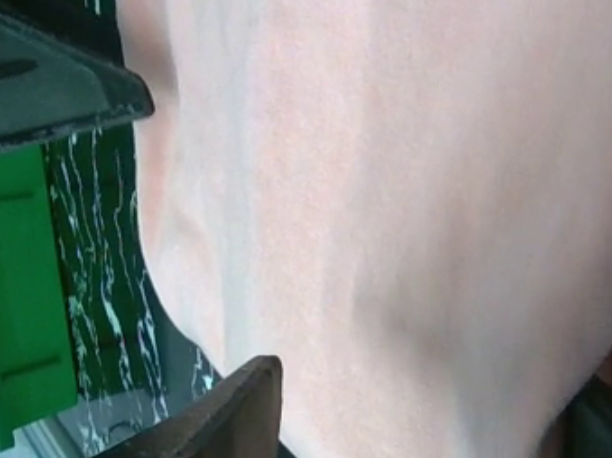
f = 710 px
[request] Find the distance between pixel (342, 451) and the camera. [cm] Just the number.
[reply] 19.1
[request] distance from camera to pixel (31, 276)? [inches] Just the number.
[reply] 19.9
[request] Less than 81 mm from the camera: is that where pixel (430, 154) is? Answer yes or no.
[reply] No
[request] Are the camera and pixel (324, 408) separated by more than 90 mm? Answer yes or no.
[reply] Yes
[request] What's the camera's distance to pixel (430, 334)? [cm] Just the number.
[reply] 15.6
